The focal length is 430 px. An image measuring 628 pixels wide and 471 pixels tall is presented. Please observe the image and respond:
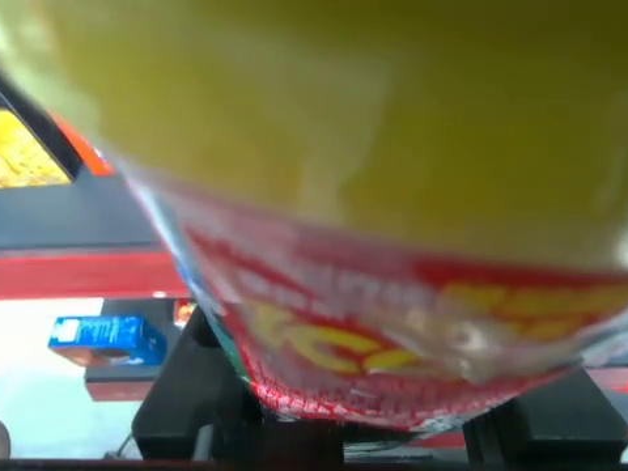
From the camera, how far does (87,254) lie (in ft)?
1.042

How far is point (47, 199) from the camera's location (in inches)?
13.43

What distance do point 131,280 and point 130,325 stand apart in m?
0.313

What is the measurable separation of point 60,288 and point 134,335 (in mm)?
289

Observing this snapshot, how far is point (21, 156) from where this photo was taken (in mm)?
320

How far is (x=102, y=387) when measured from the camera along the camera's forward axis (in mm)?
666

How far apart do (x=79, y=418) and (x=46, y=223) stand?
0.983 meters

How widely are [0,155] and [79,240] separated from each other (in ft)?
0.272

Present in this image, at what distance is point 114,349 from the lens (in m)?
0.606

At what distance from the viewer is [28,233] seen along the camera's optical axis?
325 millimetres

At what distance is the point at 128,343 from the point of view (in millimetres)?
598

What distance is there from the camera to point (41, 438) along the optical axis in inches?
42.84

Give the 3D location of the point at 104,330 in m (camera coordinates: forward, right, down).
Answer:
(0.604, -0.290, 0.131)

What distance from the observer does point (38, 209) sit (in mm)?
336

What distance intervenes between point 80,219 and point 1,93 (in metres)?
0.096

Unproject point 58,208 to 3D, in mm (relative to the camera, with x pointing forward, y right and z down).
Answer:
(336, -196, -21)

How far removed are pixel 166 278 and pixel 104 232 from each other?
0.056 meters

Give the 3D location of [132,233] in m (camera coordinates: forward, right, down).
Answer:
(0.322, -0.133, -0.002)
